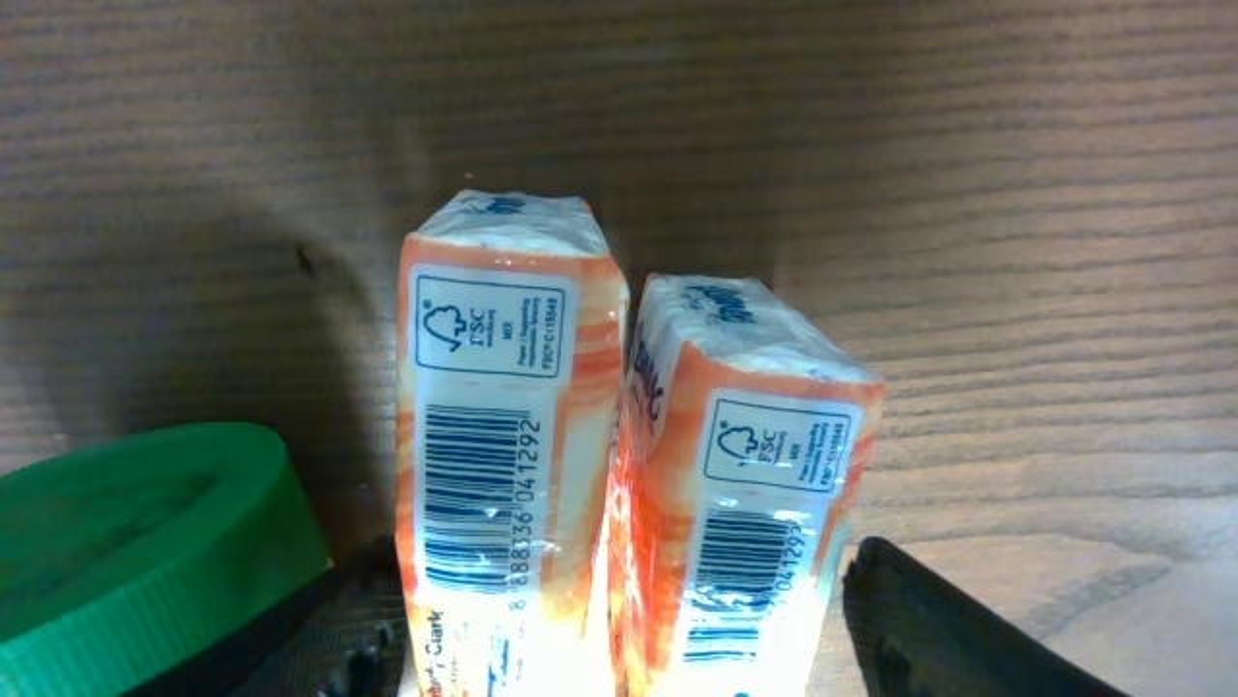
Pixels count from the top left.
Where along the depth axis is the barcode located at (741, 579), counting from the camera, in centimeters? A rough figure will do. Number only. 8
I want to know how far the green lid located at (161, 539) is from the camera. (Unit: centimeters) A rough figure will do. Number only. 9
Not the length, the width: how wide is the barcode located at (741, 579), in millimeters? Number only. 11
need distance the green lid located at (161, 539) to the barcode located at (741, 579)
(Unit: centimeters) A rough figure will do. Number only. 8
